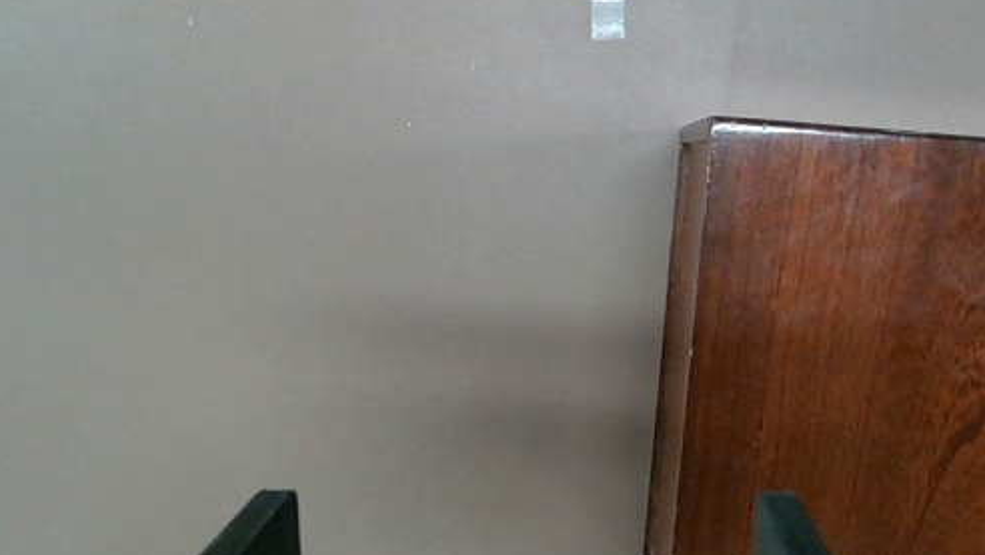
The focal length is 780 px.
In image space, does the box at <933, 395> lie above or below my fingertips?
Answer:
above
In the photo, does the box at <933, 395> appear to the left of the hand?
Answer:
no
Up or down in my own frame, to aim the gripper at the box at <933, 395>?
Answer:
down
